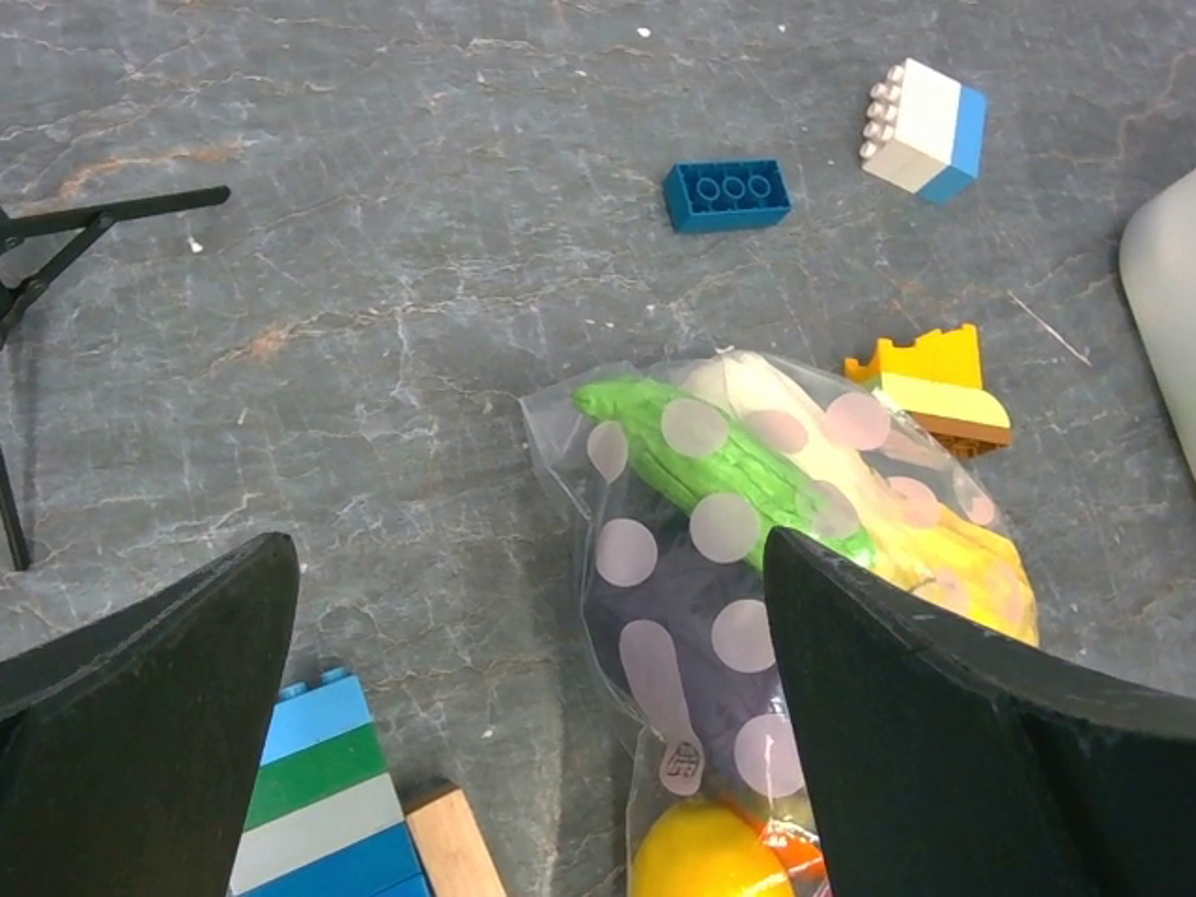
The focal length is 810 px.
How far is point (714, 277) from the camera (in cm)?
44.1
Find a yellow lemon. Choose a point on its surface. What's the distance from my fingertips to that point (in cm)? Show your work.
Where the fingertips would meet: pixel (527, 552), depth ≈ 14.9 cm
Yellow lemon: pixel (703, 858), depth ≈ 28.6 cm
Ahead = object depth - fingertip depth = 28.6 - 14.9 = 13.7 cm
Right of the fingertips ≈ 6.1 cm
Down from the fingertips ≈ 12.7 cm
Distance = √(ahead² + right² + down²) = √(13.7² + 6.1² + 12.7²) = 19.7 cm
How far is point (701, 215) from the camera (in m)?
0.42
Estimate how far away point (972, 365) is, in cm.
43.3
